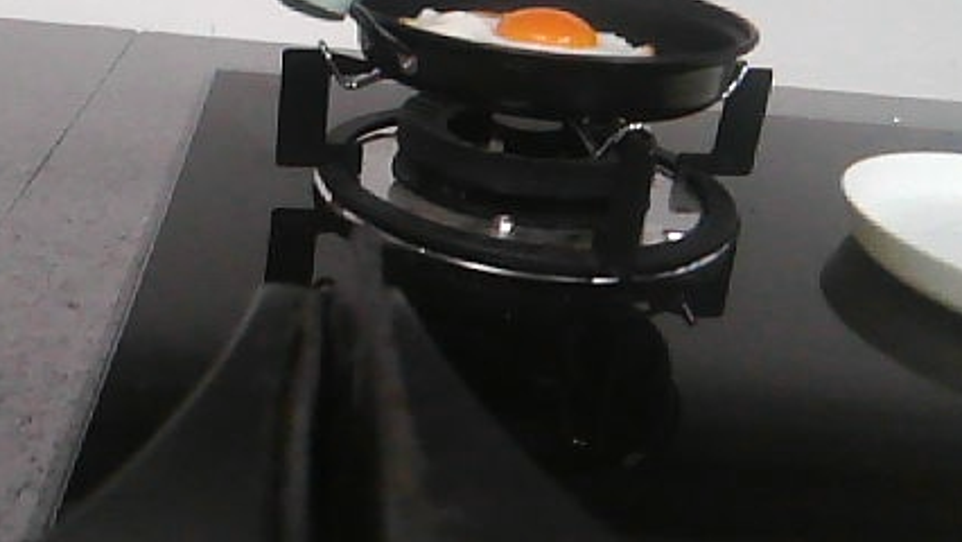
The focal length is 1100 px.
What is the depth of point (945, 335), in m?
0.391
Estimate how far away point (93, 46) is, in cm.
68.5
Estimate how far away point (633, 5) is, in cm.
49.9
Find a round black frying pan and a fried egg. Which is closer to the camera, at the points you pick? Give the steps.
Round black frying pan: pixel (552, 84), depth ~ 37.9 cm
Fried egg: pixel (527, 28), depth ~ 46.0 cm
Depths: 37.9 < 46.0
Closer to the camera: round black frying pan
